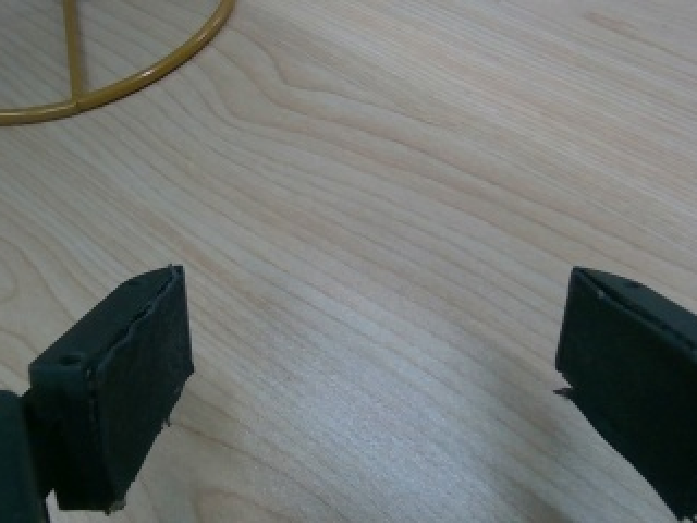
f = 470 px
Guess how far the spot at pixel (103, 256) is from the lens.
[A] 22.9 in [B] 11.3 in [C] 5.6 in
[C] 5.6 in

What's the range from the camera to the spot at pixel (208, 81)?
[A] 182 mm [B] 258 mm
[A] 182 mm

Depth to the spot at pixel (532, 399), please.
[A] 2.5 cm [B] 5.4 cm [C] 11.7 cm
[C] 11.7 cm

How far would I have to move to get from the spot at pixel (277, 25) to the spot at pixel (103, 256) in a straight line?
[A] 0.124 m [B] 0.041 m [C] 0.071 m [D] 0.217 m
[A] 0.124 m

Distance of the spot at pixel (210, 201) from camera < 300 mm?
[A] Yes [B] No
[A] Yes

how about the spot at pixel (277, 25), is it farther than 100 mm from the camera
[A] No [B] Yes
[B] Yes

